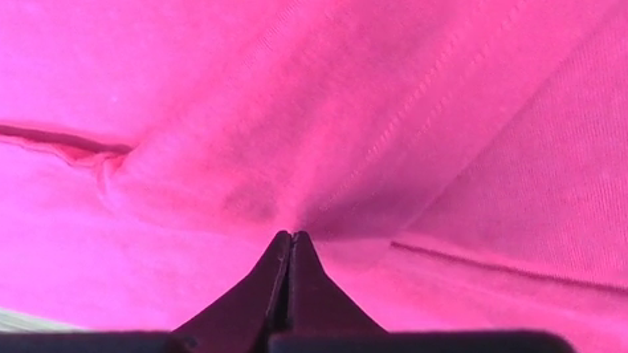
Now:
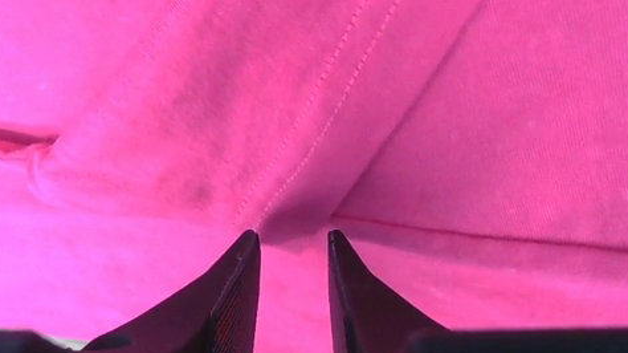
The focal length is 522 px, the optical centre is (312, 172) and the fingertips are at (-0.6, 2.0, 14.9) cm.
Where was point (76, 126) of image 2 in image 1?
[151, 144]
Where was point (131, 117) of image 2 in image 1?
[208, 141]
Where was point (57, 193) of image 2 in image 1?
[126, 204]
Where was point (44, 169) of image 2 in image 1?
[115, 181]
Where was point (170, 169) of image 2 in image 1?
[238, 190]
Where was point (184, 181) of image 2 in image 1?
[250, 202]
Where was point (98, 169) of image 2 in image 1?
[169, 185]
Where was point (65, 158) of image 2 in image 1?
[137, 173]
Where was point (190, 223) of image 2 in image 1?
[248, 240]
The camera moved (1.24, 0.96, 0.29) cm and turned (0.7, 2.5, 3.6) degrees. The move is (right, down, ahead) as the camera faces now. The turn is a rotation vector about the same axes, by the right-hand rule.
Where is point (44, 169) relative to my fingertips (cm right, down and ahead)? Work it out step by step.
In image 1: (115, 181)
Lens distortion: small
With the camera's turn undone = (115, 181) rotated by (-0.7, -2.5, -3.6) degrees = (90, 201)
Parallax in x = 90 - 44 = 46 px
Pixels from centre = 90 - 312 = -222 px
Depth = (focal length * move right - pixels from centre * move ahead) / parallax = (522 * 1.24 - (-222) * 0.29) / 46 = (647.28 - (-64.38)) / 46 = 711.66 / 46 = 15.5 cm
Right of the camera = (x - centre x) * depth / focal length = (44 - 312) * 15.5 / 522 = -8.0 cm
Down from the camera = (y - centre y) * depth / focal length = (169 - 172) * 15.5 / 522 = -0.1 cm
From the fingertips = (right, down, depth) - fingertips = (-8.0, -0.1, 15.5) - (-0.6, 2.0, 14.9) = (-7.4, -2.1, 0.6) cm
Between the fingers? no
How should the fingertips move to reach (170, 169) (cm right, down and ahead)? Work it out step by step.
In image 1: (238, 190)
Lens distortion: small
With the camera's turn undone = (238, 190) rotated by (-0.7, -2.5, -3.6) degrees = (216, 202)
Parallax in x = 216 - 170 = 46 px
Pixels from centre = 216 - 312 = -96 px
Depth = (focal length * move right - pixels from centre * move ahead) / parallax = (522 * 1.24 - (-96) * 0.29) / 46 = (647.28 - (-27.84)) / 46 = 675.12 / 46 = 14.7 cm
Right of the camera = (x - centre x) * depth / focal length = (170 - 312) * 14.7 / 522 = -4.0 cm
Down from the camera = (y - centre y) * depth / focal length = (169 - 172) * 14.7 / 522 = -0.1 cm
From the fingertips = (right, down, depth) - fingertips = (-4.0, -0.1, 14.7) - (-0.6, 2.0, 14.9) = (-3.4, -2.1, -0.2) cm
Between the fingers? maybe
